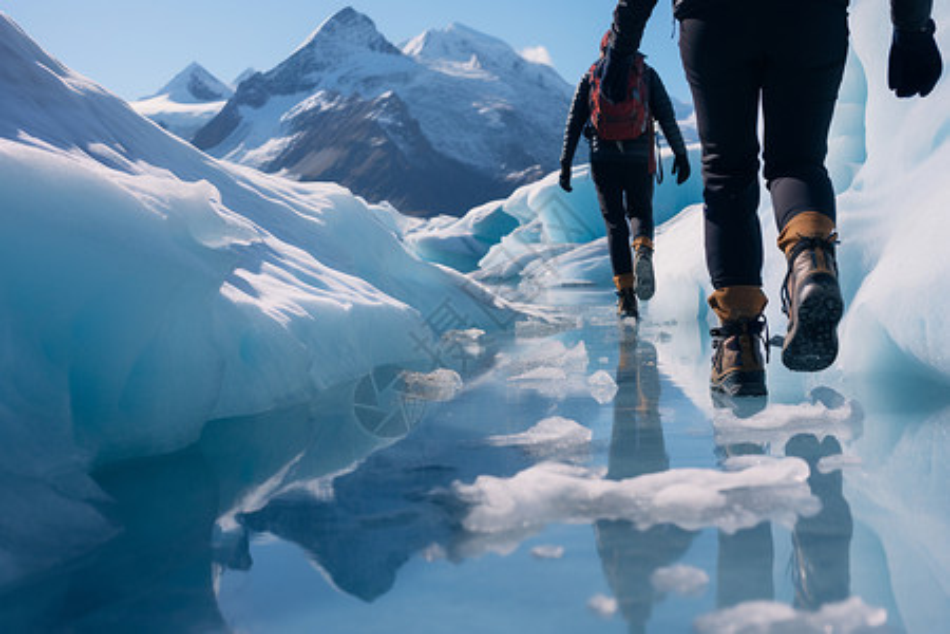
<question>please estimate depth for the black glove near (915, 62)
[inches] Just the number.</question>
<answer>78</answer>
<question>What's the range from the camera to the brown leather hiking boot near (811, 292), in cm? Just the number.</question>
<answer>185</answer>
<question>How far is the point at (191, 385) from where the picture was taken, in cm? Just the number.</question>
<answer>221</answer>
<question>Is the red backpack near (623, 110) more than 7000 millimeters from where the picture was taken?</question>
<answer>no</answer>
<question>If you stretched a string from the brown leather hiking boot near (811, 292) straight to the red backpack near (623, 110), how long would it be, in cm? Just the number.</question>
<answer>222</answer>
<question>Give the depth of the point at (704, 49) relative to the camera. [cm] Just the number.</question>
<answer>205</answer>
